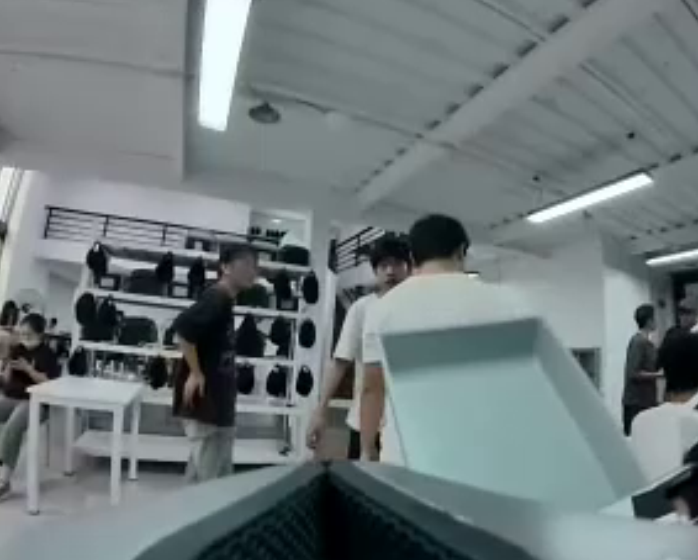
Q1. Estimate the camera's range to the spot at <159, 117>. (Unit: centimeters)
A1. It's 268.3 centimeters away.

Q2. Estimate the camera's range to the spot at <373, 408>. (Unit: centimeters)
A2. It's 119.5 centimeters away.

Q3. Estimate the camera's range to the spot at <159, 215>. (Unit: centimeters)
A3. It's 705.1 centimeters away.

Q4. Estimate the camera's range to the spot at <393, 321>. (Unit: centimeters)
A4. It's 111.5 centimeters away.

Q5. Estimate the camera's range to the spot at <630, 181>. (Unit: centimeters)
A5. It's 255.0 centimeters away.

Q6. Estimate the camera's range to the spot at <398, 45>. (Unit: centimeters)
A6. It's 199.5 centimeters away.

